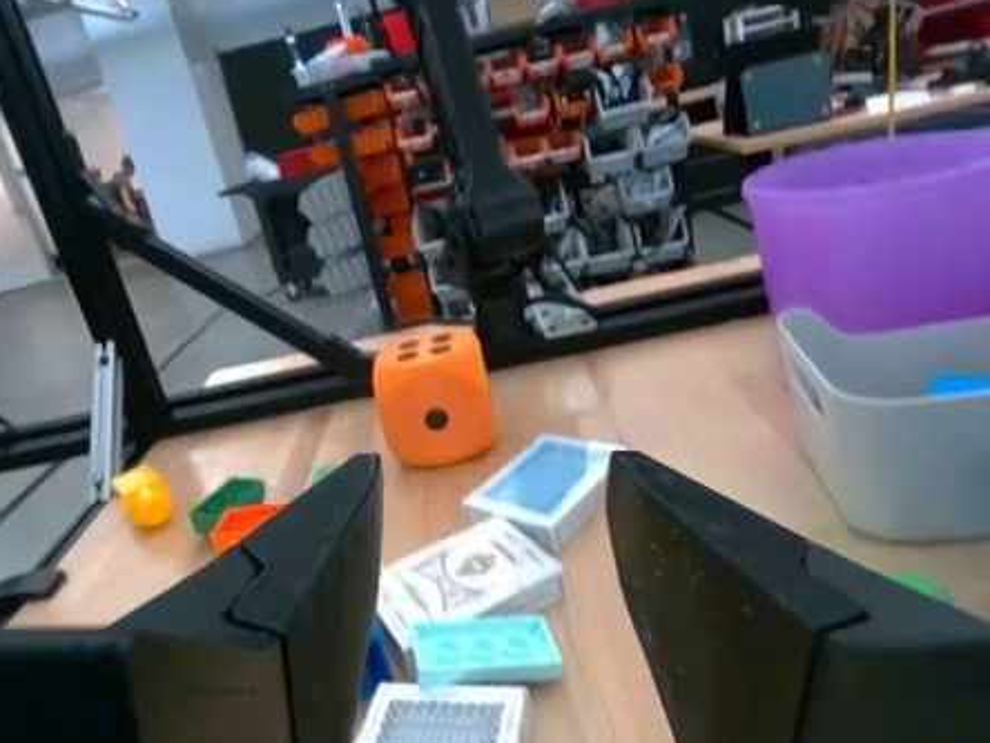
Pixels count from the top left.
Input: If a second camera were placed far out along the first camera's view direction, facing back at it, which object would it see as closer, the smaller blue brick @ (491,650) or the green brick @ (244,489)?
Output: The green brick
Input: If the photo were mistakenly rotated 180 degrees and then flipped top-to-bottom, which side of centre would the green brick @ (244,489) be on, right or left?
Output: Right
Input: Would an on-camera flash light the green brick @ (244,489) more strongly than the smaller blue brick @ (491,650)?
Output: No
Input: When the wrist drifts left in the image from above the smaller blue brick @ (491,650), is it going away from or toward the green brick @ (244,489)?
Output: Toward
